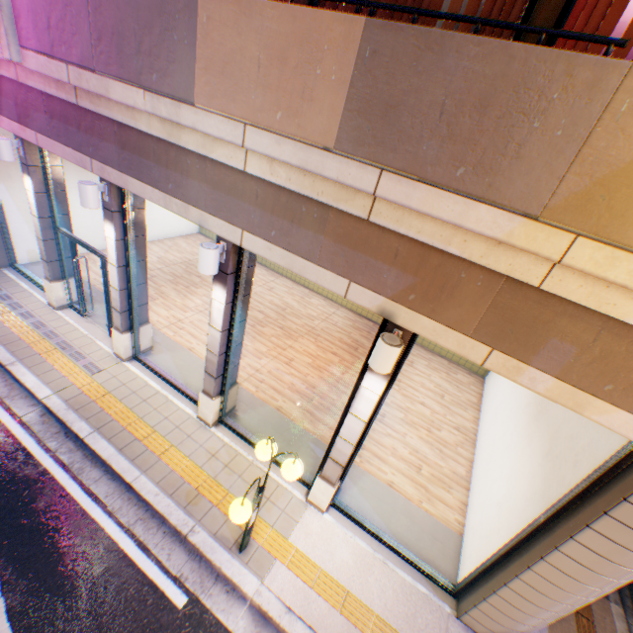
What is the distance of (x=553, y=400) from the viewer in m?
3.28

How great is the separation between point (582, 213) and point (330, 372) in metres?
7.49

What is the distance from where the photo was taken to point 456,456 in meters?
7.90

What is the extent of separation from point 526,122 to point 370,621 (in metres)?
6.61

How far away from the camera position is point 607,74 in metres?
2.18

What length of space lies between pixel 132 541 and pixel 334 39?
7.21m

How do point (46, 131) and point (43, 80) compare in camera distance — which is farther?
point (46, 131)

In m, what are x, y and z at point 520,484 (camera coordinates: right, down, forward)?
(3.29, 2.70, 5.10)

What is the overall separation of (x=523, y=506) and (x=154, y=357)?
26.9 ft

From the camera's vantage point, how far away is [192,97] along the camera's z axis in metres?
3.90

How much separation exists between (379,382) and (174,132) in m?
4.42

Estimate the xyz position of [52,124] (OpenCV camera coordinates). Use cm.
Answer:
(-484, -354, 582)

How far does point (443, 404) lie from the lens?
372 inches

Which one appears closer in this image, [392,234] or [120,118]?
[392,234]

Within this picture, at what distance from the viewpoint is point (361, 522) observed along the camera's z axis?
232 inches

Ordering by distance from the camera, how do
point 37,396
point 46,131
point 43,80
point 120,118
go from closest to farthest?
point 120,118 < point 43,80 < point 46,131 < point 37,396

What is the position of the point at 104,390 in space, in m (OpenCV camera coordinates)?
(-4.66, 1.62, 6.95)

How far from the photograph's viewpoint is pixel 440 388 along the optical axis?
10.1m

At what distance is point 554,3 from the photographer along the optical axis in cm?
317

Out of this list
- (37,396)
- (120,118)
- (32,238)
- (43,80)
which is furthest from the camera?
(32,238)

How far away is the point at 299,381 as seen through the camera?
8727mm

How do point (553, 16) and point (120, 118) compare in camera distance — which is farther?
point (120, 118)

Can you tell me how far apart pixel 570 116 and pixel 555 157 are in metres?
0.28
